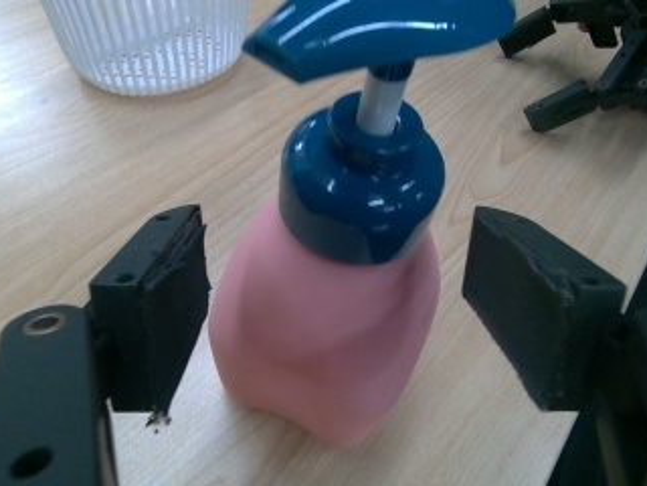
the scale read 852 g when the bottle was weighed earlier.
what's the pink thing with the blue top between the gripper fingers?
it's a pump bottle, like the kind used for soap or lotion.

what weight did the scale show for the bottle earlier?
the scale showed 852 g.

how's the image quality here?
a bit soft and grainy

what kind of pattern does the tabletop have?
it has a light wood grain pattern.

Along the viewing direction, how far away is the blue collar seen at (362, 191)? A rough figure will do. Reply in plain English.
Estimated at 4in.

